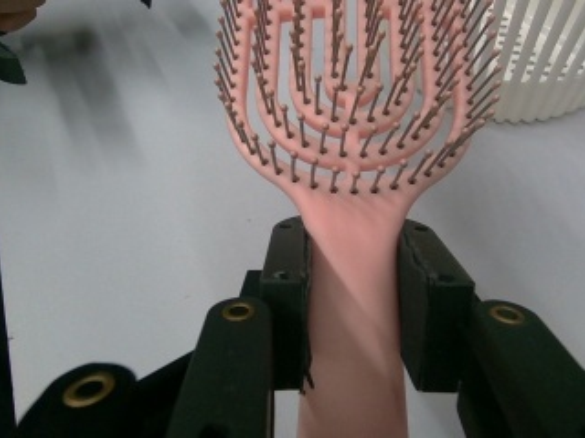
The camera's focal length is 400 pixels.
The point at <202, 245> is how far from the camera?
8.1 in
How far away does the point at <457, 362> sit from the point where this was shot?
2.8 in
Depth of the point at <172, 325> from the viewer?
7.4 in
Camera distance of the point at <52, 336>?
7.7 in
